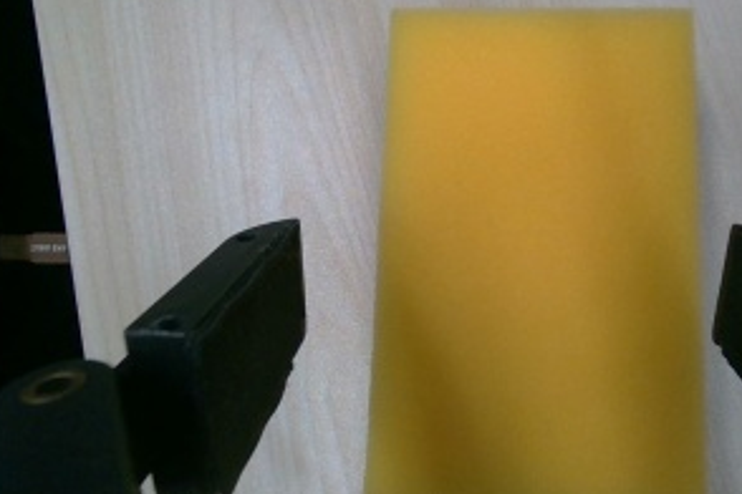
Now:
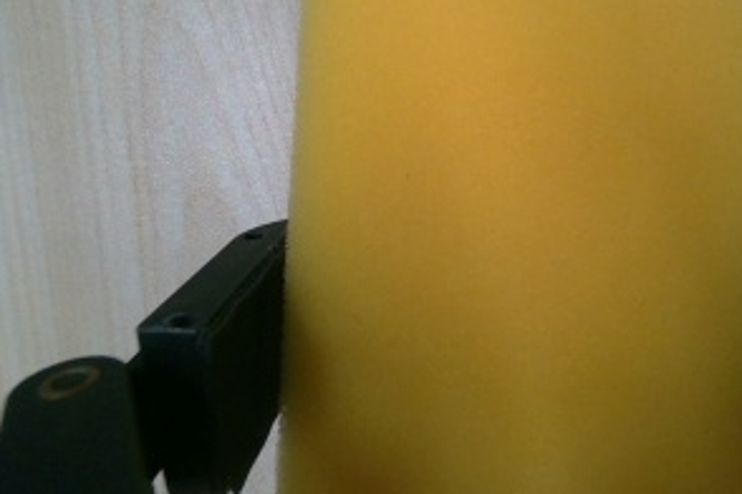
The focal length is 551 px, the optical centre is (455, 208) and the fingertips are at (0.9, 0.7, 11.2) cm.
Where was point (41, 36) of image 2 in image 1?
[176, 80]
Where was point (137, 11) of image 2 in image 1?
[248, 65]
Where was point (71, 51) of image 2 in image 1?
[199, 92]
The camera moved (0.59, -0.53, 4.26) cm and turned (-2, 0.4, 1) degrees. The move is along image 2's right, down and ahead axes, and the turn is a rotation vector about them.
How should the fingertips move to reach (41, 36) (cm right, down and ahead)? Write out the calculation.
Match in image 1: (176, 80)
Lens distortion: small
Without the rotation = (176, 80) rotated by (2, -0.4, -1) degrees = (166, 64)
Disparity in x = 166 - 41 = 125 px
Pixels from centre = 166 - 455 = -289 px
Depth = (focal length · move right - pixels from centre · move ahead) / disparity = (551 · 0.59 - (-289) · 4.26) / 125 = (325.09 - (-1231.14)) / 125 = 1556.23 / 125 = 12.4 cm
Right of the camera = (x - centre x) · depth / focal length = (41 - 455) · 12.4 / 551 = -9.3 cm
Down from the camera = (y - centre y) · depth / focal length = (36 - 208) · 12.4 / 551 = -3.9 cm
Offset = (right, down, depth) - fingertips = (-9.3, -3.9, 12.4) - (0.9, 0.7, 11.2) = (-10.2, -4.6, 1.2) cm
Between the fingers? no
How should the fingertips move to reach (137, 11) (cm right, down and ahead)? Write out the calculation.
Match in image 1: (248, 65)
Lens distortion: small
Without the rotation = (248, 65) rotated by (2, -0.4, -1) degrees = (239, 48)
Disparity in x = 239 - 137 = 102 px
Pixels from centre = 239 - 455 = -216 px
Depth = (focal length · move right - pixels from centre · move ahead) / disparity = (551 · 0.59 - (-216) · 4.26) / 102 = (325.09 - (-920.16)) / 102 = 1245.25 / 102 = 12.2 cm
Right of the camera = (x - centre x) · depth / focal length = (137 - 455) · 12.2 / 551 = -7.0 cm
Down from the camera = (y - centre y) · depth / focal length = (11 - 208) · 12.2 / 551 = -4.4 cm
Offset = (right, down, depth) - fingertips = (-7.0, -4.4, 12.2) - (0.9, 0.7, 11.2) = (-7.9, -5.1, 1.0) cm
Between the fingers? no
